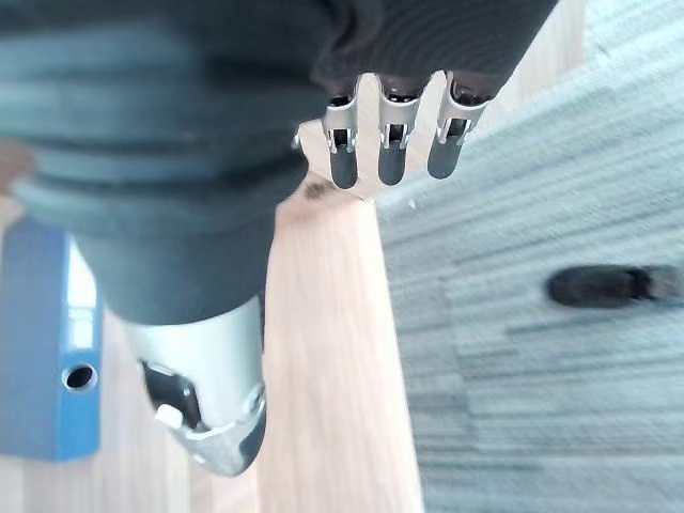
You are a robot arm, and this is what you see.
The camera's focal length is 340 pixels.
- depth to pixel (183, 119): 5.2 centimeters
- range to pixel (52, 95): 4.9 centimeters
- lens-to-pixel (143, 185) distance: 6.0 centimeters
- dist pixel (52, 95) to pixel (478, 115): 14.5 centimeters
- closest between pixel (478, 115) and pixel (208, 164): pixel (208, 164)
